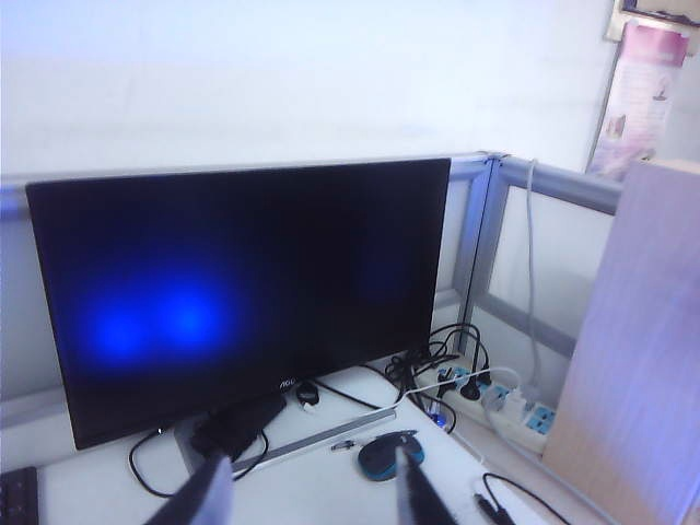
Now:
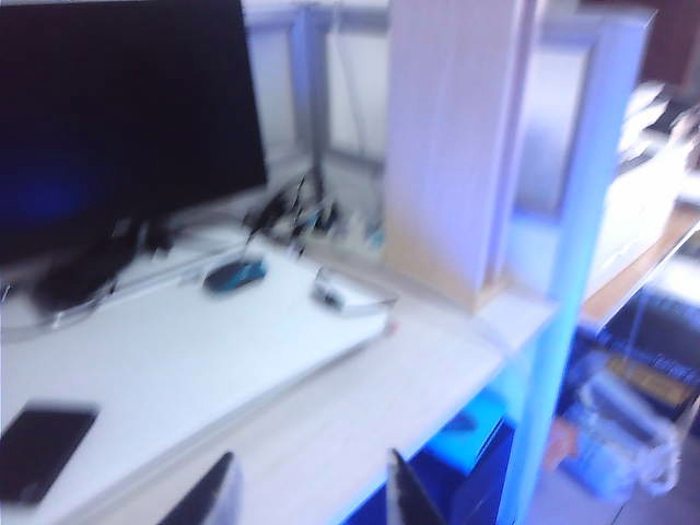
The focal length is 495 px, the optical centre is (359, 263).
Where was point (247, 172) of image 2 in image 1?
[411, 333]
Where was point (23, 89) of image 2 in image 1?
[237, 258]
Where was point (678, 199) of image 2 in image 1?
out of view
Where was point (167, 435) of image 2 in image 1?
out of view
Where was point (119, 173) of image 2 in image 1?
[298, 334]
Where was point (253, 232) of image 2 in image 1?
[402, 389]
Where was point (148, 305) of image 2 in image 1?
[301, 480]
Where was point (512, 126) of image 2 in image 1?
out of view
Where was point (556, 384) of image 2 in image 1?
out of view
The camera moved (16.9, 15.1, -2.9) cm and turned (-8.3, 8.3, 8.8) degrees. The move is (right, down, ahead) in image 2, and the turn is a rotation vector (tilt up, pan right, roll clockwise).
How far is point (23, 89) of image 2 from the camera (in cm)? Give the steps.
Match in image 1: (237, 258)
Lens distortion: small
With the camera's turn undone = (237, 258) rotated by (8.3, -8.3, -8.8) degrees = (151, 210)
Shift in x = 151 - 23 = 128 px
Pixels from centre = 151 - 359 = -208 px
Depth = (focal length * move right - pixels from centre * move ahead) / shift = (495 * 16.9 - (-208) * (-2.9)) / 128 = (8365.5 - 603.2) / 128 = 7762.3 / 128 = 60.6 cm
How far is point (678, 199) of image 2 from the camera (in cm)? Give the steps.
Match in image 1: out of view, so can't triangulate
Estimated depth ~ 134.7 cm
